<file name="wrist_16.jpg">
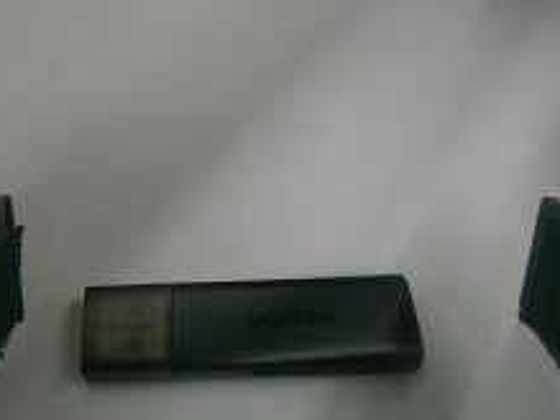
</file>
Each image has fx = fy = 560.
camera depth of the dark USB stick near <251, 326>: 4.0 in
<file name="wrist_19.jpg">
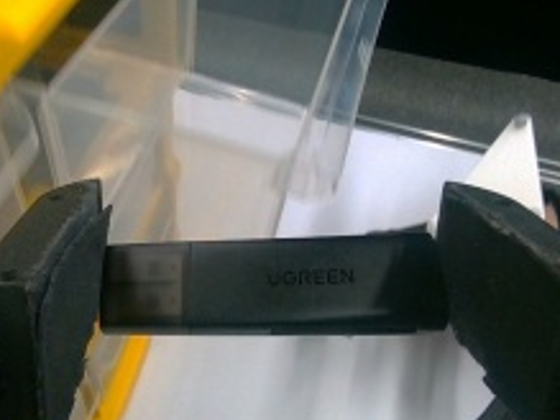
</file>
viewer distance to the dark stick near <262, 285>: 3.4 in
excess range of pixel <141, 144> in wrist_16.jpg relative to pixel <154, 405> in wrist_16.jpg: 1.0 in
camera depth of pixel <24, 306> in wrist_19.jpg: 2.5 in
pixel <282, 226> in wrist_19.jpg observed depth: 19.2 in
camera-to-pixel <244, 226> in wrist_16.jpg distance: 4.8 in
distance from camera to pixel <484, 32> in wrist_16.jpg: 6.7 in
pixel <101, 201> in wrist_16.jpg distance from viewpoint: 4.7 in
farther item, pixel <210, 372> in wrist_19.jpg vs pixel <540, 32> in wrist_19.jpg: Pixel <540, 32> in wrist_19.jpg
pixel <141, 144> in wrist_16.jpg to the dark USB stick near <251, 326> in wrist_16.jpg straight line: 2.1 in
